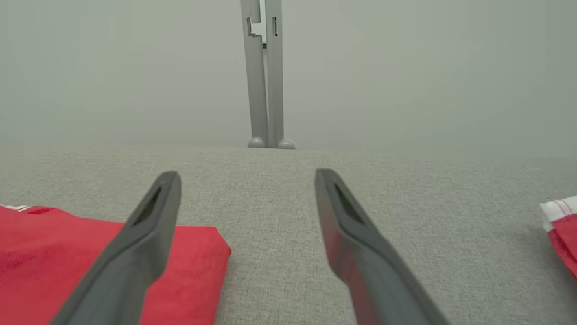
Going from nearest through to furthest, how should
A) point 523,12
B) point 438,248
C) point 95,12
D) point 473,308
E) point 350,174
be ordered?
point 473,308
point 438,248
point 350,174
point 523,12
point 95,12

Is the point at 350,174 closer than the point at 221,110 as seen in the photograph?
Yes

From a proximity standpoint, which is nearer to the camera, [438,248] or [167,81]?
[438,248]

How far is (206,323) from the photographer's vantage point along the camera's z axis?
8.32 inches

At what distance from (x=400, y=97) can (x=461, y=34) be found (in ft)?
0.482

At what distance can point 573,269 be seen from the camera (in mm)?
258

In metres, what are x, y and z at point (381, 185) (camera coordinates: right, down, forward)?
(0.098, 0.024, 0.384)

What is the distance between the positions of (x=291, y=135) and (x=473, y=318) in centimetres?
57.3

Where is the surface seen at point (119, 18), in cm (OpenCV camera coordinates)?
(-37.6, -32.2, 69.6)

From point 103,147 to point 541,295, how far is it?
1.738 feet

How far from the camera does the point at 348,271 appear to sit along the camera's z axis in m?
0.086

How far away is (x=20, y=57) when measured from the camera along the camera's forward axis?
2.511 ft

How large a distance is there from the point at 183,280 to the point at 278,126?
1.907ft

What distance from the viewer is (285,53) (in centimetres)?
69.2

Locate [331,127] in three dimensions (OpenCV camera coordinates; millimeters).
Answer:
(92, -77, 757)

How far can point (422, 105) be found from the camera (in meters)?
0.711

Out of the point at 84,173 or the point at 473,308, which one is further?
the point at 84,173

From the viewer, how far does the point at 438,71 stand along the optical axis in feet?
2.218

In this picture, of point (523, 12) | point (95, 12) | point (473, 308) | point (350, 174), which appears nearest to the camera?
point (473, 308)

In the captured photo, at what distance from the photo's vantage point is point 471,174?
41.2 cm

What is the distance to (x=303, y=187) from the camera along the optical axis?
37.8 cm

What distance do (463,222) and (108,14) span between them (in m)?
0.769

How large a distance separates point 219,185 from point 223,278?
14.9cm
